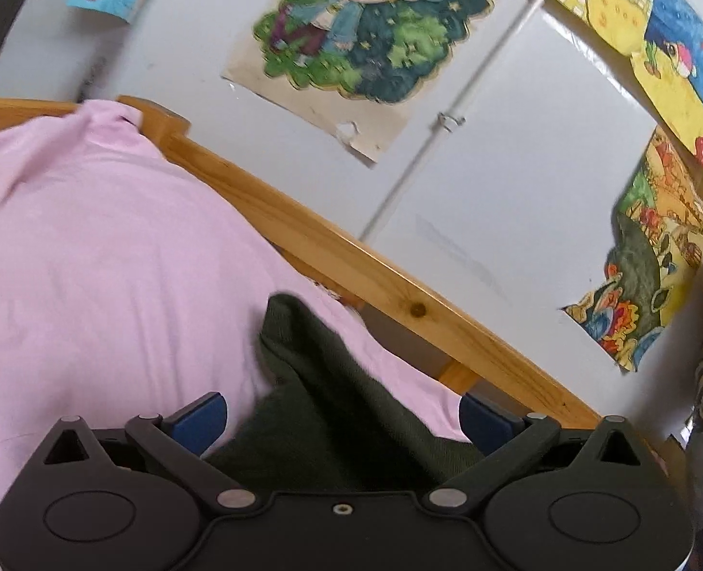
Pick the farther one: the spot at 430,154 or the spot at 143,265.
the spot at 430,154

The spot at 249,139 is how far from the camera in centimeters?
approximately 45.5 cm

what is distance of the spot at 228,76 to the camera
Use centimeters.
approximately 42.8 cm

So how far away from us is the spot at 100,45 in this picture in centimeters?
approximately 40.5 cm

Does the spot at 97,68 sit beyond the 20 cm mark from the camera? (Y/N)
Y

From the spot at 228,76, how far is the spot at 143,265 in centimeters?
approximately 33.6 cm

